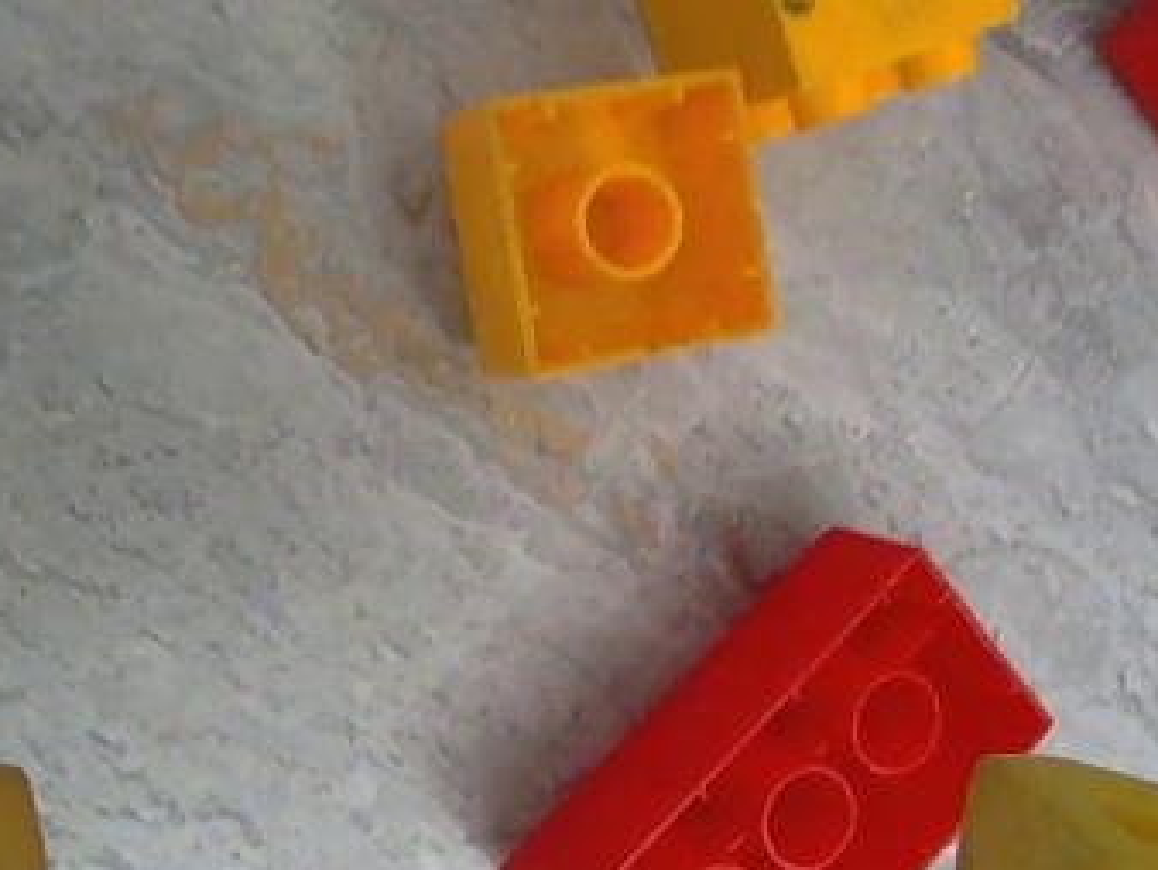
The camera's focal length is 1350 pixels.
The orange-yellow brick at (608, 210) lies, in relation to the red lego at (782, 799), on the left side of it in the image.
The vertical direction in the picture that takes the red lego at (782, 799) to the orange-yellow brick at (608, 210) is up.
